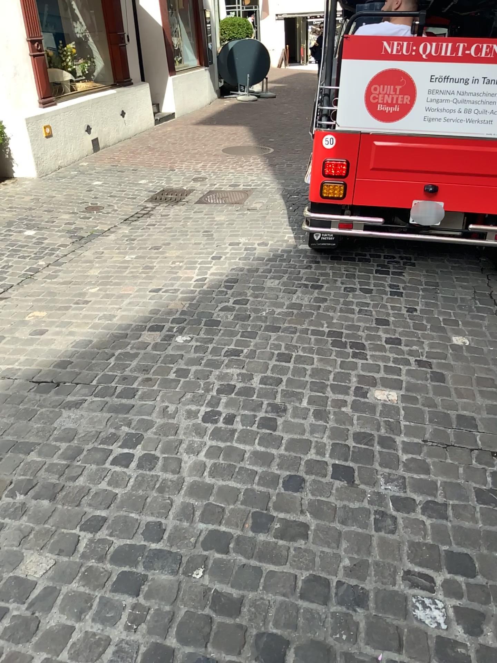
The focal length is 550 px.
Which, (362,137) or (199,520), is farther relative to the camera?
(362,137)

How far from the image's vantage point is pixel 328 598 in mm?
1585

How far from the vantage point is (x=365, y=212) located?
3.49 m

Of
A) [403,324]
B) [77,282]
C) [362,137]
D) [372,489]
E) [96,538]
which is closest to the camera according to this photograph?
[96,538]

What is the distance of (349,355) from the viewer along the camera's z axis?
2773 mm

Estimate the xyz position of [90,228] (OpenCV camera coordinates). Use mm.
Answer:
(-1402, -861, 4926)

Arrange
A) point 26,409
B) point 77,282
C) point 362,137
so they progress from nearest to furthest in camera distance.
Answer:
point 26,409, point 362,137, point 77,282

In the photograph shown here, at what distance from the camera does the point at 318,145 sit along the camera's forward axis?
3.40m

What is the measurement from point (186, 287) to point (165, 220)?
1.53m

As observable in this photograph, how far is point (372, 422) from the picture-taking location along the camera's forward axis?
2.30 metres

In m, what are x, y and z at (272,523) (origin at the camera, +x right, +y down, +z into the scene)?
(0.08, 0.66, 1.83)

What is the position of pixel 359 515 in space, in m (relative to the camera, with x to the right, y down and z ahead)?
(0.38, 0.64, 1.85)

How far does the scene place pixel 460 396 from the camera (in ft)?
8.06

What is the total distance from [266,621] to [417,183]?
266 centimetres

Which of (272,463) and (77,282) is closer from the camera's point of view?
(272,463)

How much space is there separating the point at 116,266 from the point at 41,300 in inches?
24.8

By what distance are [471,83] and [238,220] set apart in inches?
83.8

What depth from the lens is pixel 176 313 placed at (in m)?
3.21

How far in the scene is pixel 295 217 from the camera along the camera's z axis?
4.53 metres

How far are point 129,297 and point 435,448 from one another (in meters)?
2.06

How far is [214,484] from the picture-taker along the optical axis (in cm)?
199

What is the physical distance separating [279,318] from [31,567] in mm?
1830

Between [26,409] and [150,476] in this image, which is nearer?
[150,476]
